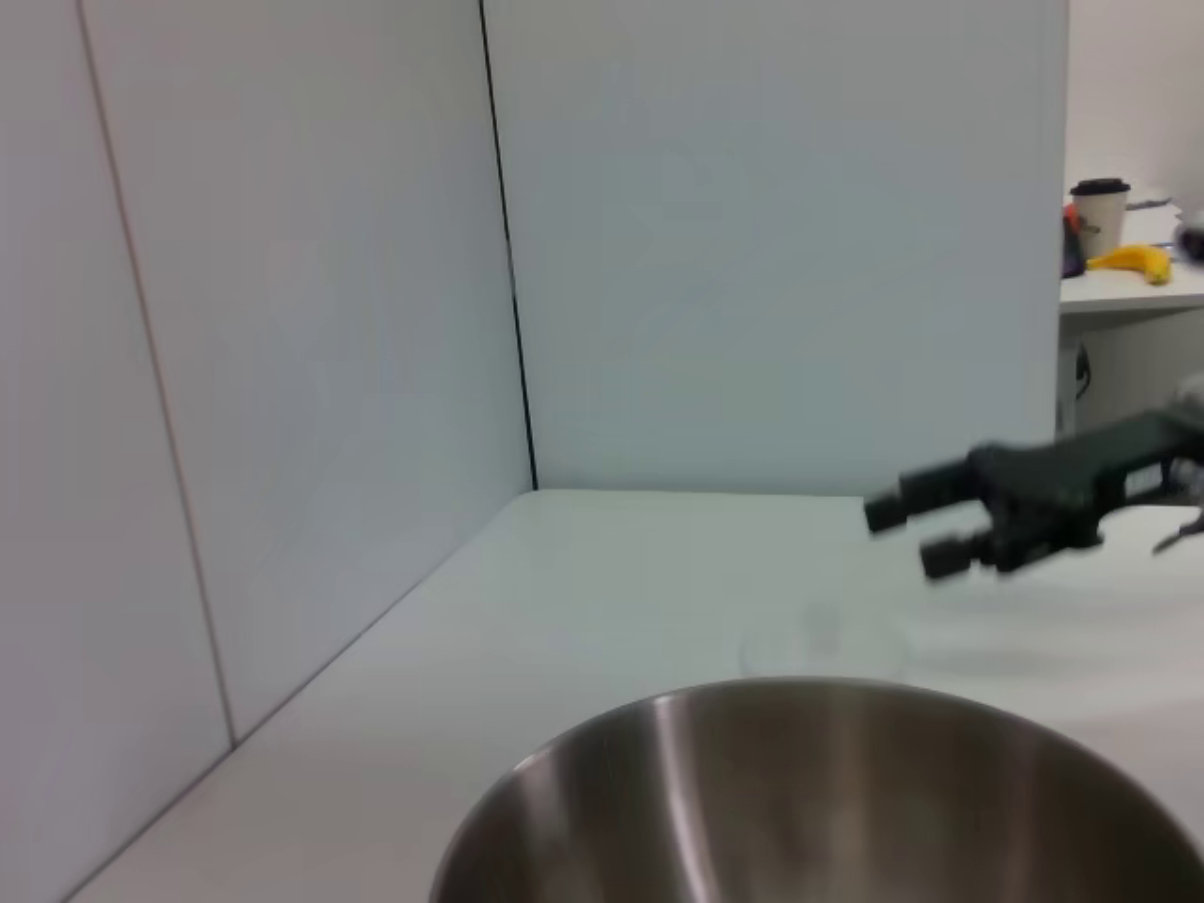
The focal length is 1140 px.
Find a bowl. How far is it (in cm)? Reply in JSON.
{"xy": [807, 792], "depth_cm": 41.3}
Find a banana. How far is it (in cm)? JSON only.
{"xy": [1131, 264], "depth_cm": 174.9}
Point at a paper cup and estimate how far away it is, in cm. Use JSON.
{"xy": [1099, 213], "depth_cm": 181.8}
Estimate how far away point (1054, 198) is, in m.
0.76
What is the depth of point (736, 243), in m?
0.84
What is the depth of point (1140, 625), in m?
0.63
